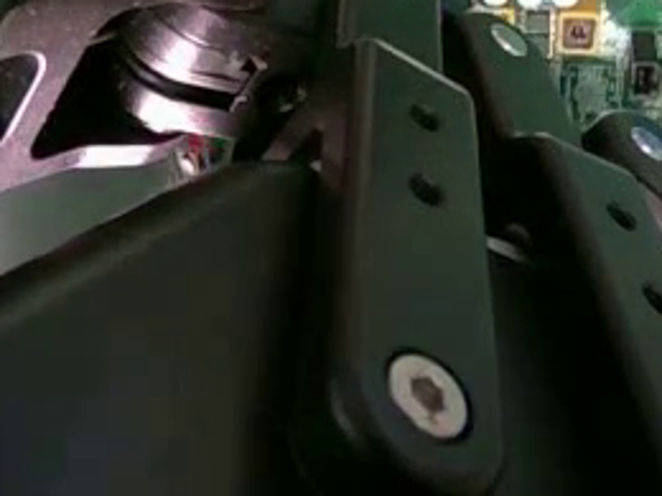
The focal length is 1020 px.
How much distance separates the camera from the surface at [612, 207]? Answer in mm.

105 mm

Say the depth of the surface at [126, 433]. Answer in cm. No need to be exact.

7 cm

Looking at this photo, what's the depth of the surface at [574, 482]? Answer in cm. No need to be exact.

8 cm

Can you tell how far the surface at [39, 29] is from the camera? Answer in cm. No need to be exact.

9 cm

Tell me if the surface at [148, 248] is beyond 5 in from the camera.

no

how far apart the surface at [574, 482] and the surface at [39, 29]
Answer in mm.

62 mm

